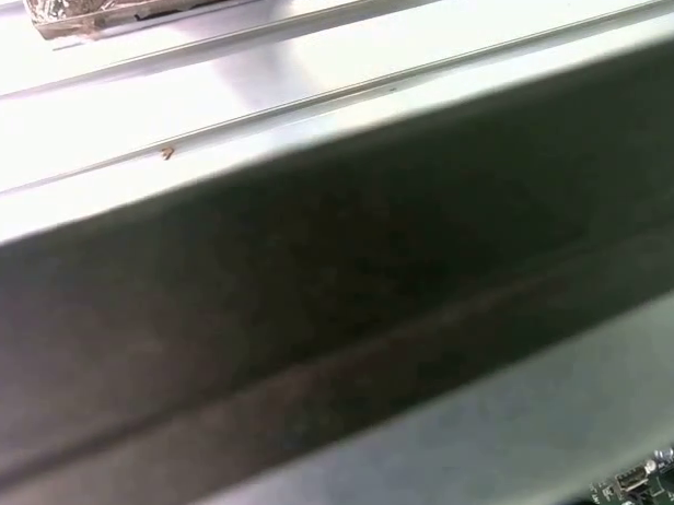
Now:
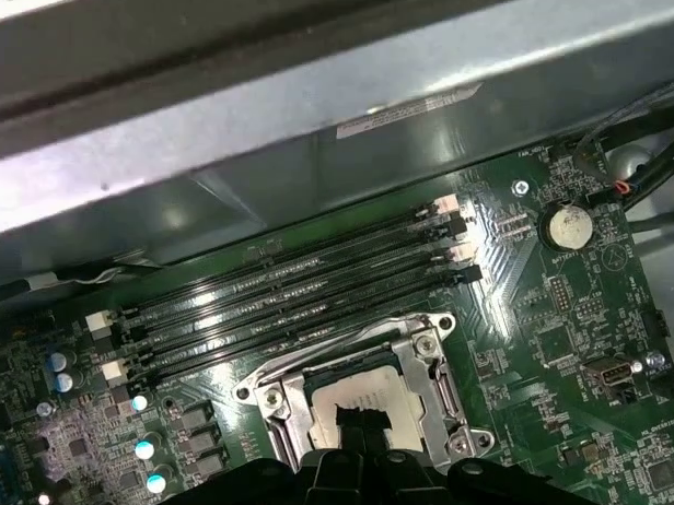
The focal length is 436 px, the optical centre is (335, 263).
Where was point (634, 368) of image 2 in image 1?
[648, 468]
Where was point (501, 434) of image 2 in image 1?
out of view
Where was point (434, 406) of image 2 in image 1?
out of view
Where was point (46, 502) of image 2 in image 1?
out of view
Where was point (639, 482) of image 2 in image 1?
out of view
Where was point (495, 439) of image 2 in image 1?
out of view
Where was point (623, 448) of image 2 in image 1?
out of view
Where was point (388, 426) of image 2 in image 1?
out of view
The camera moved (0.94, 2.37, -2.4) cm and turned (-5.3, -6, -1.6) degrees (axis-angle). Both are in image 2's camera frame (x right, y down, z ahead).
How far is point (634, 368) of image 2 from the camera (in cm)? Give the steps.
Match in image 1: (648, 468)
Lens distortion: small
With the camera's turn undone = (648, 468) rotated by (5.3, 6, 1.6) degrees = (702, 445)
Parallax in y = 445 - 368 = 77 px
Pixels from centre = 445 - 263 = 182 px
Depth = (focal length * move down - pixels from centre * move ahead) / parallax = (436 * 2.37 - 182 * (-2.4)) / 77 = (1033.32 - (-436.8)) / 77 = 1470.12 / 77 = 19.1 cm
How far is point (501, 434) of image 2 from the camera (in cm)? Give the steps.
Match in image 1: out of view, so can't triangulate
Depth ≈ 19.7 cm
